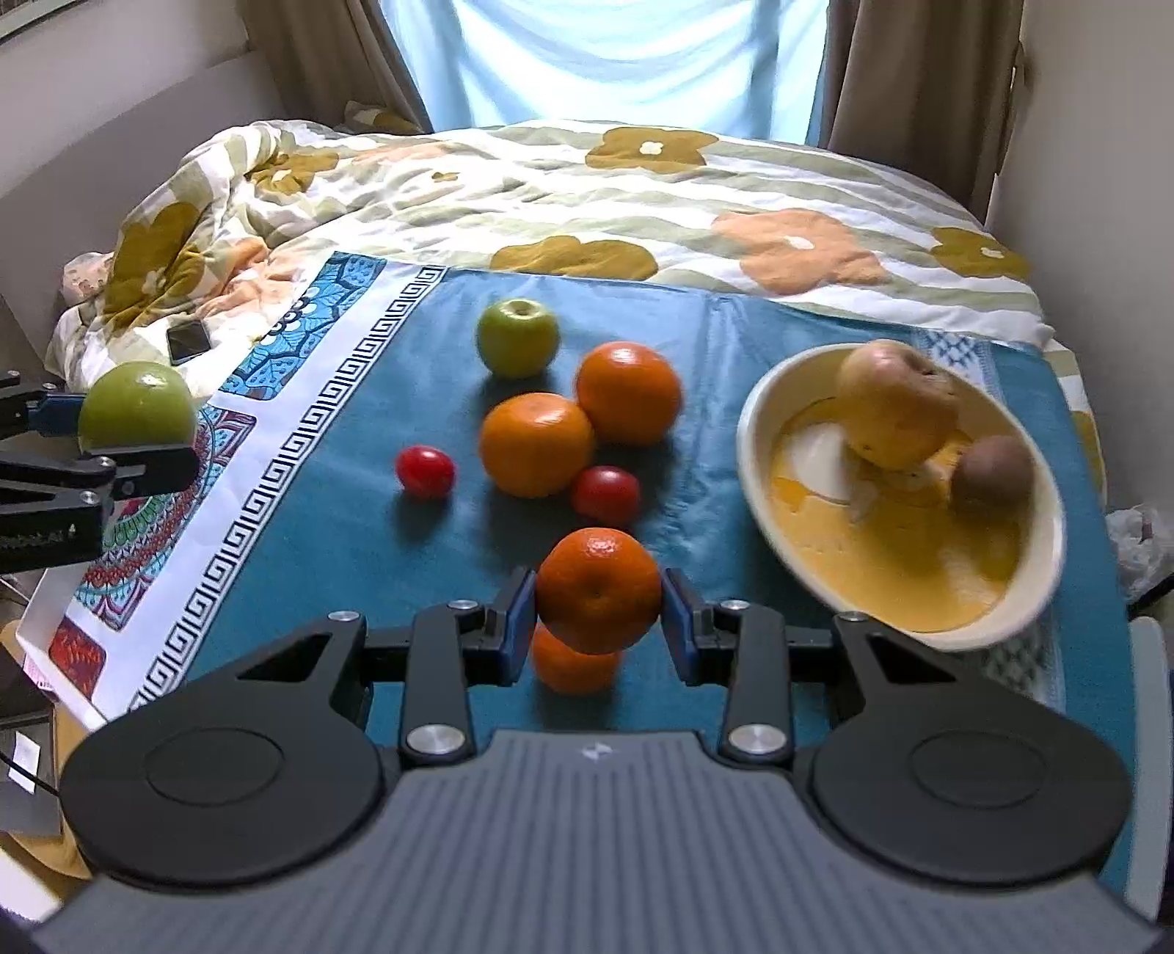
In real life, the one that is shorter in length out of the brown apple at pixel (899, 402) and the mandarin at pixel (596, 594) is the mandarin.
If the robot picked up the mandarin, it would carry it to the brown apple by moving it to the right in the frame.
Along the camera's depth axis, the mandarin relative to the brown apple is closer.
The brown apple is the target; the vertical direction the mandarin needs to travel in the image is up.
